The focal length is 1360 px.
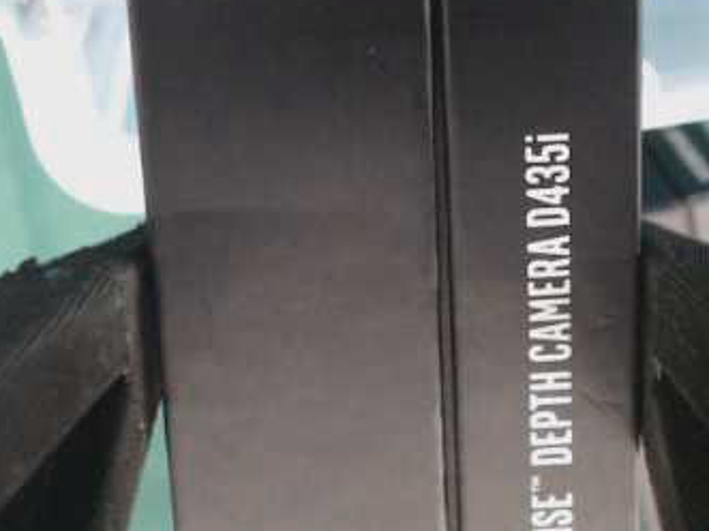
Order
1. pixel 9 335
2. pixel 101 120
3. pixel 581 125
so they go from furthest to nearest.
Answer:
pixel 101 120 > pixel 581 125 > pixel 9 335

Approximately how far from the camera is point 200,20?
0.466 ft

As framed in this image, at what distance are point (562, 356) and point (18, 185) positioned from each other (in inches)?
14.41

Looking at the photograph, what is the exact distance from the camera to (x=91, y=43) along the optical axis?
0.314 metres

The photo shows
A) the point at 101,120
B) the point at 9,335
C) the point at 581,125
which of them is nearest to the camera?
the point at 9,335

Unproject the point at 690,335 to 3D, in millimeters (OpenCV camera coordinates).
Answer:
(32, 7, 130)

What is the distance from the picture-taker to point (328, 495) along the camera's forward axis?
15.7 cm

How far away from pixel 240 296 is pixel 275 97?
0.022 meters

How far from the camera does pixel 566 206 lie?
0.148 meters

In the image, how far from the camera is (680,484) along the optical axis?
13.8cm

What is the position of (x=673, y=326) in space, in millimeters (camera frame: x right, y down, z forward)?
(32, 6, 136)

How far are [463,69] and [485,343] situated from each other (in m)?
0.031

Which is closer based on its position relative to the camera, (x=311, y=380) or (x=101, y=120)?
(x=311, y=380)

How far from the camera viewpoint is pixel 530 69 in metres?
0.144

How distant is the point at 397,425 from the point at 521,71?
4.2 centimetres

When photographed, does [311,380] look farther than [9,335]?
Yes

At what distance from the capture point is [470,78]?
144 mm

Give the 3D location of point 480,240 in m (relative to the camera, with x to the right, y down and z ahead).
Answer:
(0.014, -0.003, 0.149)

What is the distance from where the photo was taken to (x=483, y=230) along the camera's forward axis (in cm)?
14.9

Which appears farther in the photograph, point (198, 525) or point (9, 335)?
point (198, 525)

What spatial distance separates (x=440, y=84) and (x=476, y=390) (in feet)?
0.115

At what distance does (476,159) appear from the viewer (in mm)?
147

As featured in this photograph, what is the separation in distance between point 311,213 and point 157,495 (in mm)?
434
